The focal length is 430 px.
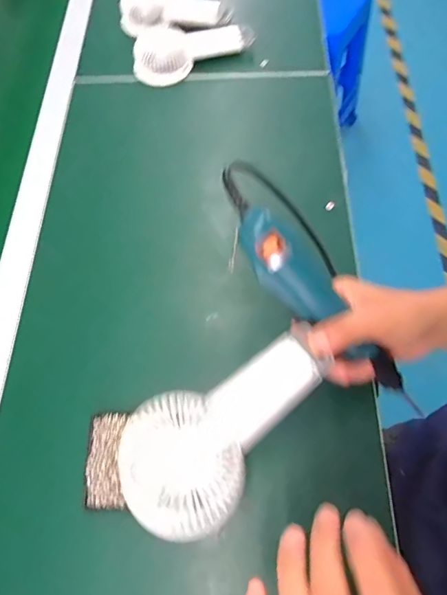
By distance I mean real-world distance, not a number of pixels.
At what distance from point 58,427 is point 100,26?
0.640 m

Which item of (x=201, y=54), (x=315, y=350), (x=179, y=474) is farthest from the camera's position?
(x=201, y=54)

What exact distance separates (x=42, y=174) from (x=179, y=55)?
0.271 meters

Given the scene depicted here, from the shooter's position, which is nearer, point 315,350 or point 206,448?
point 206,448

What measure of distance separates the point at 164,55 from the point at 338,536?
661 millimetres

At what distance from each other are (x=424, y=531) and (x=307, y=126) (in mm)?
592

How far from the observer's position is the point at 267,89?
680 millimetres

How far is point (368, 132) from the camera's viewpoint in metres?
1.465

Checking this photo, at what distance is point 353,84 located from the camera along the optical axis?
140.6 cm

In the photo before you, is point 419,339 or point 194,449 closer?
point 194,449

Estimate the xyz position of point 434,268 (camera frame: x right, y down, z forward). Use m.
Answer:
(0.714, -0.099, 1.461)

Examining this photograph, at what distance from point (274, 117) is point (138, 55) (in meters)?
0.230

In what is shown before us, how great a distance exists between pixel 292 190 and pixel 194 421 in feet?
1.892

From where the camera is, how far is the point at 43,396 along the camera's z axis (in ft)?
1.575

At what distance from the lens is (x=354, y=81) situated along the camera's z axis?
1.400 m

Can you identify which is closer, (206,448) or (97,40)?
(206,448)

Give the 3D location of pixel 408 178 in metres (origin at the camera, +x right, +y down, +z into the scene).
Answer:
(0.633, -0.405, 1.479)

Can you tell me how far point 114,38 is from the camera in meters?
0.710

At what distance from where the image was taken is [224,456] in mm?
297

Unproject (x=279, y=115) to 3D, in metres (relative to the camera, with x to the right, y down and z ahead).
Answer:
(0.092, -0.299, 0.707)

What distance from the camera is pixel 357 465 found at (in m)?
0.422

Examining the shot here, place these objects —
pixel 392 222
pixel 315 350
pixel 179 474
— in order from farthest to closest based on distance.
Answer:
pixel 392 222 → pixel 315 350 → pixel 179 474

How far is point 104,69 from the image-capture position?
674mm
